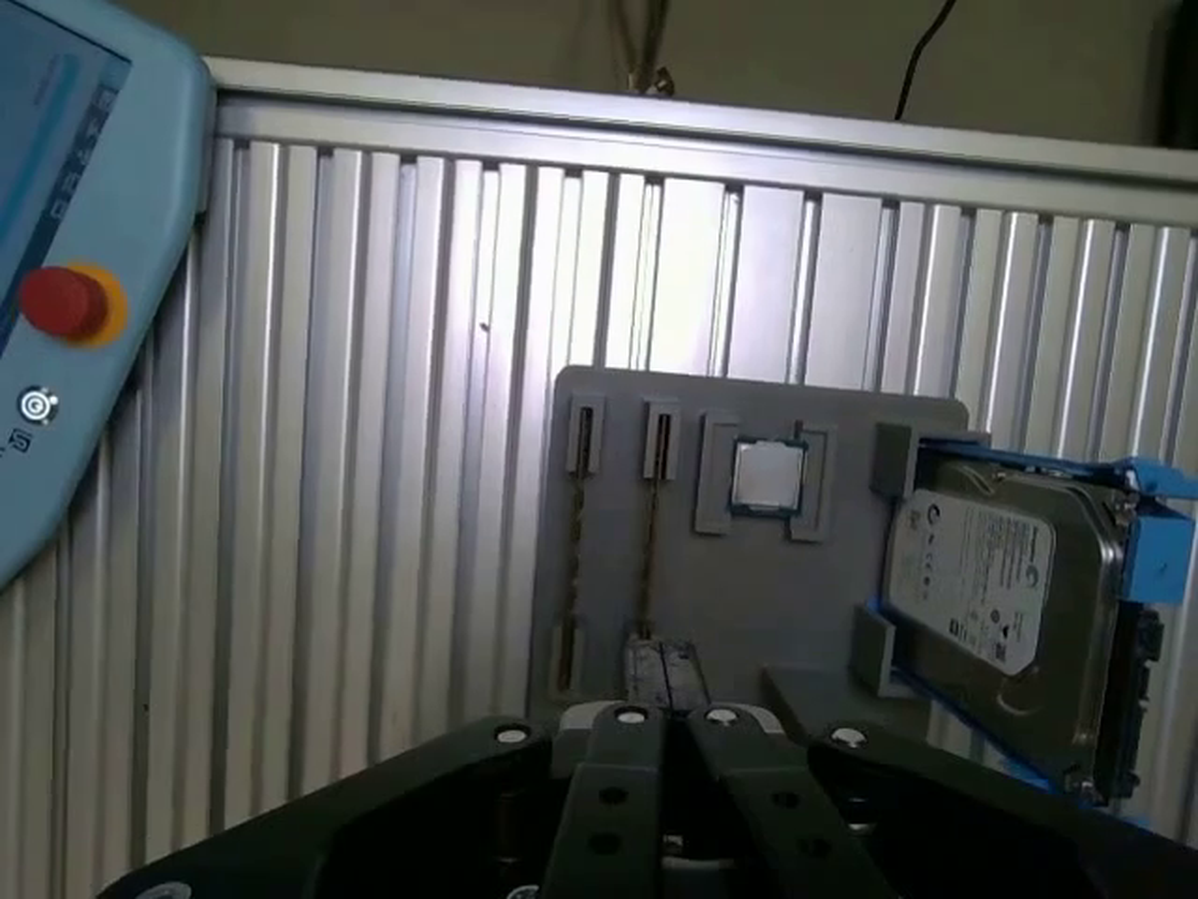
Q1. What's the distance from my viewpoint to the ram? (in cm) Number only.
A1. 36.3

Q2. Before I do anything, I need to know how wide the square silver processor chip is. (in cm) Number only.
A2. 3.3

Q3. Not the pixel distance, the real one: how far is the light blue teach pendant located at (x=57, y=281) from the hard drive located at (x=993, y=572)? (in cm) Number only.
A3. 39.6

